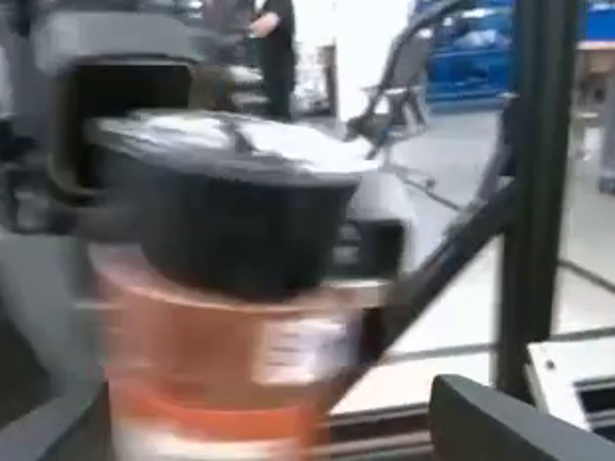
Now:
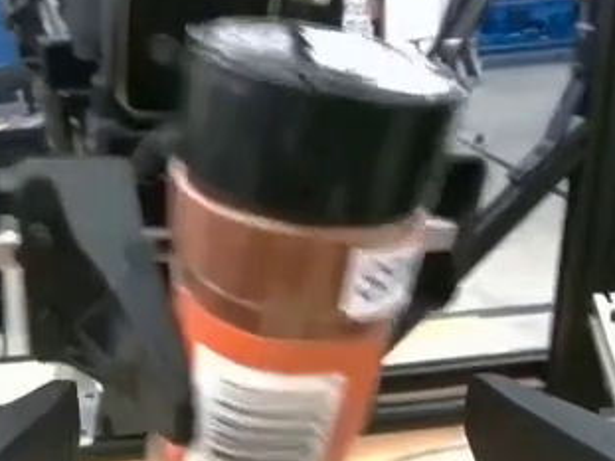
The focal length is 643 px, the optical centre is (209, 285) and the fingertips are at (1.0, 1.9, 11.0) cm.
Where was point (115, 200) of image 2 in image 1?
[58, 277]
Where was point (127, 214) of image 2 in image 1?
[71, 290]
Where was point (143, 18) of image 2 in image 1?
[78, 103]
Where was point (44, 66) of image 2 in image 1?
out of view
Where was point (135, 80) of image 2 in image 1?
[73, 159]
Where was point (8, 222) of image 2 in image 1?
out of view
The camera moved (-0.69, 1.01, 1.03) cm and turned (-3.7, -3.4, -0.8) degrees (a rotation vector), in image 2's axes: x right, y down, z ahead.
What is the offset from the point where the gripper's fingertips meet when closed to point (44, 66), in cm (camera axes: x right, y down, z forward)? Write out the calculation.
Match in image 1: out of view, so can't triangulate
Depth by eye: about 28.4 cm
Right of the camera = (x - centre x) * depth / focal length = (44 - 209) * 28.4 / 643 = -7.3 cm
Down from the camera = (y - centre y) * depth / focal length = (66 - 285) * 28.4 / 643 = -9.7 cm
From the fingertips = (right, down, depth) - fingertips = (-7.3, -9.7, 28.4) - (1.0, 1.9, 11.0) = (-8.3, -11.6, 17.4) cm
If I closed now, would that point be between the fingertips? no
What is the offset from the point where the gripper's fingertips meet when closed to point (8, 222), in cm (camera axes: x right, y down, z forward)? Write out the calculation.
Match in image 1: out of view, so can't triangulate
Depth by eye: about 18.0 cm
Right of the camera = (x - centre x) * depth / focal length = (8 - 209) * 18.0 / 643 = -5.6 cm
Down from the camera = (y - centre y) * depth / focal length = (222 - 285) * 18.0 / 643 = -1.8 cm
From the fingertips = (right, down, depth) - fingertips = (-5.6, -1.8, 18.0) - (1.0, 1.9, 11.0) = (-6.6, -3.7, 7.0) cm
If I closed now, would that point be between the fingertips? no
